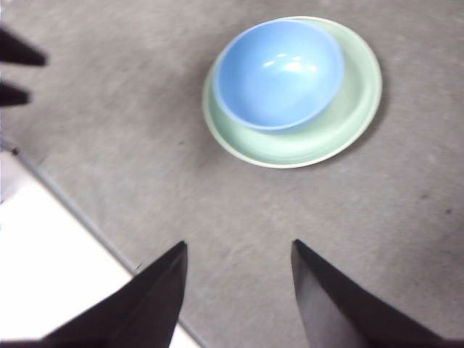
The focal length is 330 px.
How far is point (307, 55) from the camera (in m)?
0.383
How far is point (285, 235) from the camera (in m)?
0.344
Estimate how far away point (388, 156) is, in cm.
34.4
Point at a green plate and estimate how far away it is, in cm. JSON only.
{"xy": [305, 145], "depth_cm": 36.6}
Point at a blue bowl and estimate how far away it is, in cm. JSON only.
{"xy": [278, 75], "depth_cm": 40.5}
